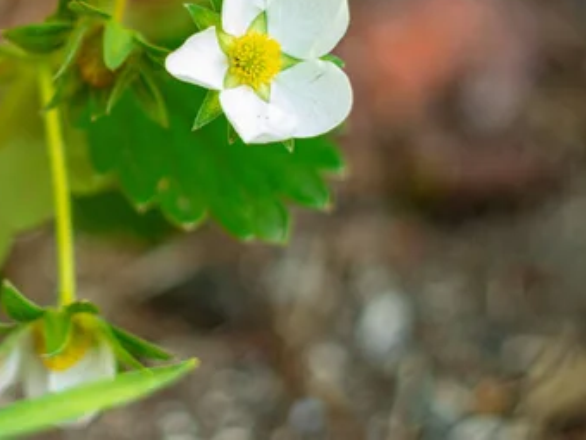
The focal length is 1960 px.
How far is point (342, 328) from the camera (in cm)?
26.1
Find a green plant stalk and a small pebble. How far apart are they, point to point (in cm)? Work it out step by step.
Green plant stalk: pixel (59, 190), depth: about 20.9 cm
Small pebble: pixel (385, 328), depth: about 26.0 cm
Gap in the image plane: about 4.7 cm
Depth gap = 26.0 - 20.9 = 5.1 cm
Straight-line distance = sqrt(gap in the image plane^2 + depth gap^2) = sqrt(4.7^2 + 5.1^2) = 6.9 cm
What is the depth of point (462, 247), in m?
0.276
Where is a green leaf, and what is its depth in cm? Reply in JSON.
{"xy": [205, 166], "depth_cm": 21.4}
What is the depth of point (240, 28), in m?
0.194
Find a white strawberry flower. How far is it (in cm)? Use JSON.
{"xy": [273, 52], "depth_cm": 19.3}
